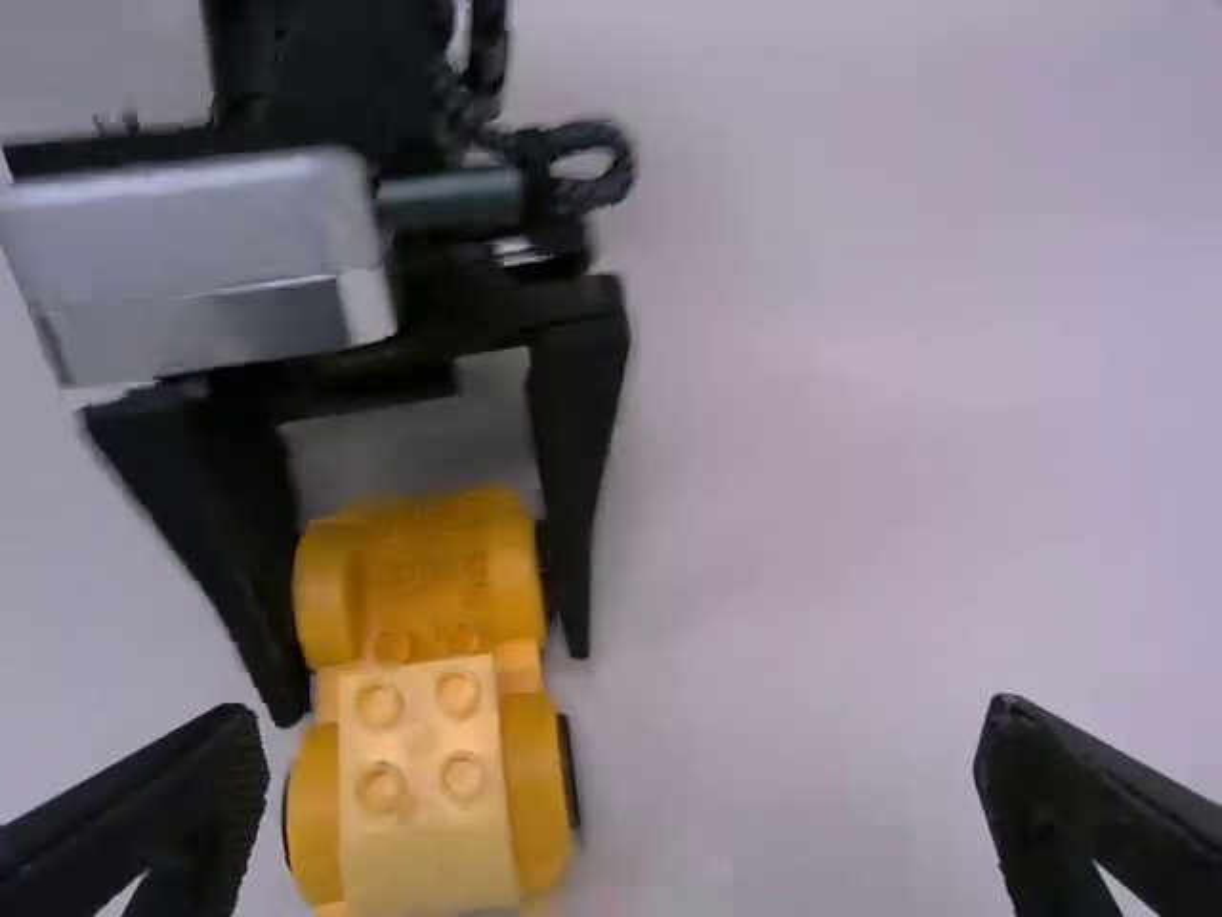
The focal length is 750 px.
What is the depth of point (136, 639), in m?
0.191
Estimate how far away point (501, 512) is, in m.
0.182
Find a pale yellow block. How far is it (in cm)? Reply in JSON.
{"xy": [426, 835], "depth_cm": 14.0}
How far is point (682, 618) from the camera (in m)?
0.200
